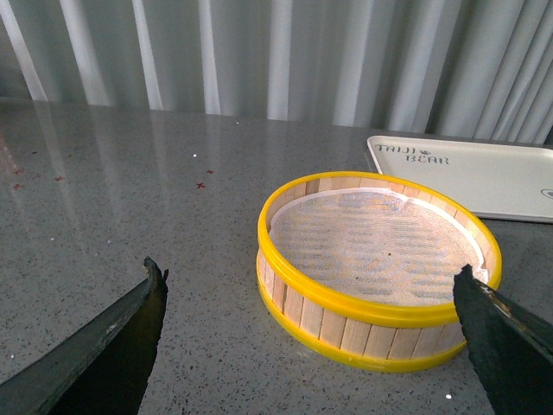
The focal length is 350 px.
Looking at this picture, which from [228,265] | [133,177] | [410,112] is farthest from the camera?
[410,112]

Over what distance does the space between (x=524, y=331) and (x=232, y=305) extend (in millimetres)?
268

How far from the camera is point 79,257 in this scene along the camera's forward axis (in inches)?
14.34

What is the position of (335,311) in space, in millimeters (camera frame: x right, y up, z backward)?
(43, -70, -245)

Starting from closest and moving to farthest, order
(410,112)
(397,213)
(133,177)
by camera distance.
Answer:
(397,213), (133,177), (410,112)

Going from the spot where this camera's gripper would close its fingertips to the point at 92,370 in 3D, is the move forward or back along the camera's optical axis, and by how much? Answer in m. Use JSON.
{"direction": "back", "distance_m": 0.037}

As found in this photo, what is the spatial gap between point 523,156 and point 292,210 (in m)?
0.552

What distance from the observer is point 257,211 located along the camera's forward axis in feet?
1.486

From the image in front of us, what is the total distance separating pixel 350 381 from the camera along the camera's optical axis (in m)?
0.259

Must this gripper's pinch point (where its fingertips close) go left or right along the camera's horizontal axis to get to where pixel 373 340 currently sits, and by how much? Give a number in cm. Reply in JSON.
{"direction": "right", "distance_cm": 6.2}

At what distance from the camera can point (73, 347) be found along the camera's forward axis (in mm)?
68

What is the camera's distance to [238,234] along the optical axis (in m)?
0.410

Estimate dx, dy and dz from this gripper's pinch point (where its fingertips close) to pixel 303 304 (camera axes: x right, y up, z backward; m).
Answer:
(0.012, -0.049, -0.161)

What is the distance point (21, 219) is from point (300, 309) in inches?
14.49

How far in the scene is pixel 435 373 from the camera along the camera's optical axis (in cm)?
26.8

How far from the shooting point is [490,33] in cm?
63.1

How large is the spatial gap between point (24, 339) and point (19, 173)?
1.124 feet

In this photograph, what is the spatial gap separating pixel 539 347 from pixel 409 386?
21.9 cm

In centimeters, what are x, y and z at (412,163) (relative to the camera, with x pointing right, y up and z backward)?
(24.7, 8.8, -62.0)

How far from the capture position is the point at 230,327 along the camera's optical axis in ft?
0.975

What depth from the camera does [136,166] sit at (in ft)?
1.807

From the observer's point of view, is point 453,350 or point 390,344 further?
point 453,350

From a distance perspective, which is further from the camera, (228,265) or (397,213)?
(397,213)

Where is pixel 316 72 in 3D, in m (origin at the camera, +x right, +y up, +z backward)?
(0.088, 0.300, -0.734)

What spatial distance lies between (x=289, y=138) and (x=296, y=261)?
405 mm

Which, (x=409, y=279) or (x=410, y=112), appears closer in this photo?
(x=409, y=279)

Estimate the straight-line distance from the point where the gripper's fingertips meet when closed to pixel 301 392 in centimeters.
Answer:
18.6
